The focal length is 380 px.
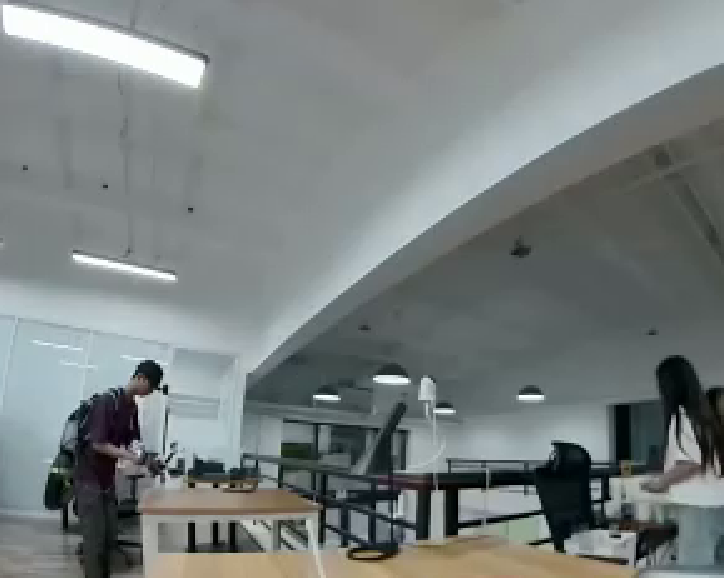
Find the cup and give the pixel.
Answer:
(316, 569)

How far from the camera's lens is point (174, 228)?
4.793m

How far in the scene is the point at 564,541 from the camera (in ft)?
3.966

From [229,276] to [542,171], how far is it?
4.971m

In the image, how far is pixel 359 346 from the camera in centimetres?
657.5

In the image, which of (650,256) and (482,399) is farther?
(482,399)

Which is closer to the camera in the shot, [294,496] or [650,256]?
[294,496]

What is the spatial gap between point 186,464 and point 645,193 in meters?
4.812

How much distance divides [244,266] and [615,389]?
5.657 m

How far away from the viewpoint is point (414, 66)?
2.498 m

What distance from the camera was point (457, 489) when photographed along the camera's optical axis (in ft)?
4.640

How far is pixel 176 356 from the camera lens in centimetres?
507.2

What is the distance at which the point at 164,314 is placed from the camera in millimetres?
5120

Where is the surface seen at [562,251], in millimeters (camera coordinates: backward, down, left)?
(-3832, -505, -2129)

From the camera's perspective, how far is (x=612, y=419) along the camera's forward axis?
174.05 inches

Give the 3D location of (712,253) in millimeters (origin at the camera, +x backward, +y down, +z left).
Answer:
(-3104, -659, -3747)

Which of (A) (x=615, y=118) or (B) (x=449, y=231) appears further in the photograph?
(B) (x=449, y=231)

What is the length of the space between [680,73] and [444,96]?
1.779 meters
